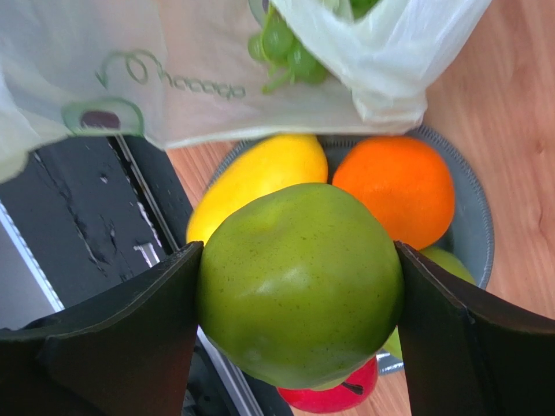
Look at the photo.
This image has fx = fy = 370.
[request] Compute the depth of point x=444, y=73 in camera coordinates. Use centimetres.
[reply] Approximately 25.2 cm
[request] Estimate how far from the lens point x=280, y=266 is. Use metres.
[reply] Approximately 0.108 m
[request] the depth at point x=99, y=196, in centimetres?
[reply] Approximately 31.8 cm
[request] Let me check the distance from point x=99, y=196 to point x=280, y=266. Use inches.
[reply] Approximately 10.2 in
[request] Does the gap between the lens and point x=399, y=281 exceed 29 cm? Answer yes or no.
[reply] No
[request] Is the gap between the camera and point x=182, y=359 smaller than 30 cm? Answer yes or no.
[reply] Yes
